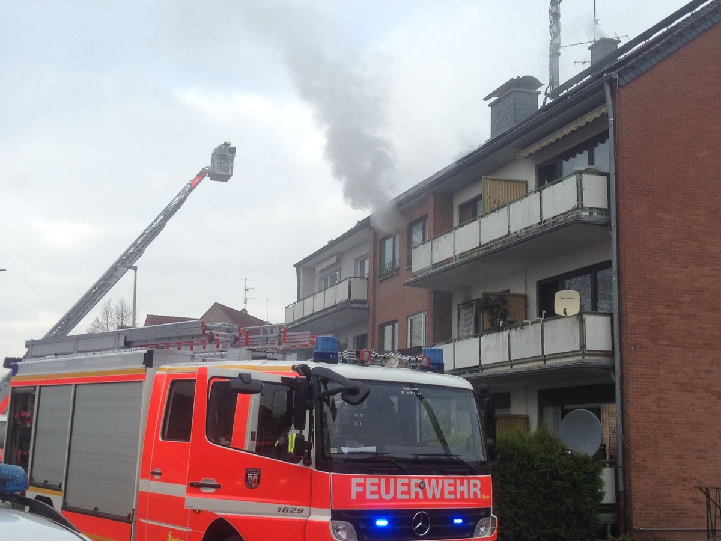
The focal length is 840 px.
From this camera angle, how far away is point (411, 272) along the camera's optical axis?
25344mm

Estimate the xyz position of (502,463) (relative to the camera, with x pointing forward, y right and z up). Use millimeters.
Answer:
(13906, 2361, -3200)

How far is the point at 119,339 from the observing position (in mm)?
11133

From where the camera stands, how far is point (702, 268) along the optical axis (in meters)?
16.9

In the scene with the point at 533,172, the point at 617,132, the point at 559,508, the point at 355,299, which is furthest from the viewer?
the point at 355,299

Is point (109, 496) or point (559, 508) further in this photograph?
point (559, 508)

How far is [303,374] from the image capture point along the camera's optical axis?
6.89m

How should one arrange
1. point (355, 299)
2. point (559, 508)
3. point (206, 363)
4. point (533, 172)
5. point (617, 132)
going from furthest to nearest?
point (355, 299) > point (533, 172) > point (617, 132) > point (559, 508) > point (206, 363)

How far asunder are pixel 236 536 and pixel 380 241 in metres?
21.5

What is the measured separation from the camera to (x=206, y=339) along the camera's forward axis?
1025 cm

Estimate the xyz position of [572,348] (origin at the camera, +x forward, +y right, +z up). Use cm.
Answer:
(1617, 410, -152)

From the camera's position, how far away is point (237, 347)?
9.75m

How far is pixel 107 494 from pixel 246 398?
238 centimetres

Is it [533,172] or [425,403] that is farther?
[533,172]

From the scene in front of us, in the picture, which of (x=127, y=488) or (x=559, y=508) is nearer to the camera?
(x=127, y=488)

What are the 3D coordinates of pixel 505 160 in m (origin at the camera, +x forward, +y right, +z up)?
(21.30, 3.68, 2.81)

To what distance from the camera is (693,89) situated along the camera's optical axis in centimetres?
1759

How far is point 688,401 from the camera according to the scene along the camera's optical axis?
53.1 feet

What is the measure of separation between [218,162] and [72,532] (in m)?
32.9

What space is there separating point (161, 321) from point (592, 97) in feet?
121

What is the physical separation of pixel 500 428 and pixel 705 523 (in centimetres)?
464

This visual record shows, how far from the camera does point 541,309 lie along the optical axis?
19406 mm

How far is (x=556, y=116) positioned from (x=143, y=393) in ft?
41.1
